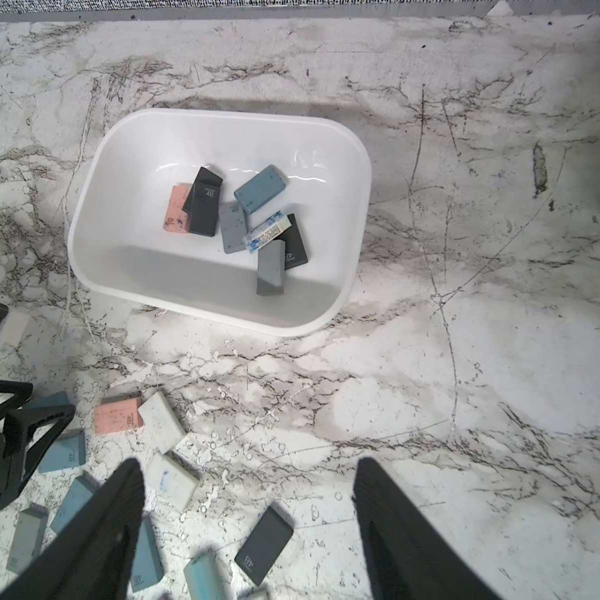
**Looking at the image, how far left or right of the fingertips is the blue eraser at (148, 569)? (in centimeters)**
Best guess: 8.5 centimeters left.

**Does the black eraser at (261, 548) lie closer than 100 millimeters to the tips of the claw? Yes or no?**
no

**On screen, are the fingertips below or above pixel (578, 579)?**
In the frame, the fingertips are above pixel (578, 579).

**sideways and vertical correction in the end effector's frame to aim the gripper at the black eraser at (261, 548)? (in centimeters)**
Move 0.7 centimeters right and 19.6 centimeters down.

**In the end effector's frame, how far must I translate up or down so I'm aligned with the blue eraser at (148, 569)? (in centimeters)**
Move 22.4 centimeters down.

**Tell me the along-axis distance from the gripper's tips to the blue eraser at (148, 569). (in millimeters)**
That'd be 88 millimeters.

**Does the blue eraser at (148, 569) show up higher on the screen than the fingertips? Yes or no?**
No.

